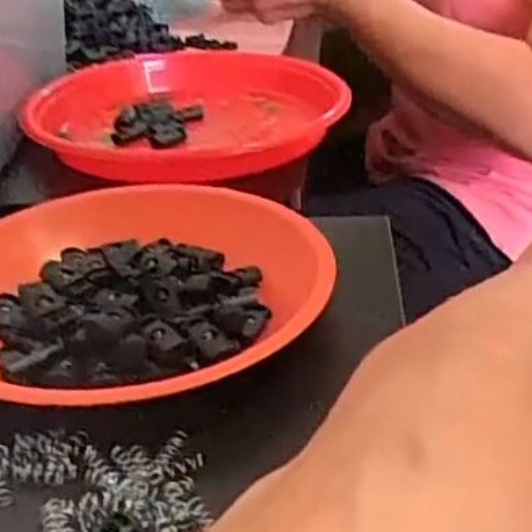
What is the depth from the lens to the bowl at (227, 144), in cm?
65.1
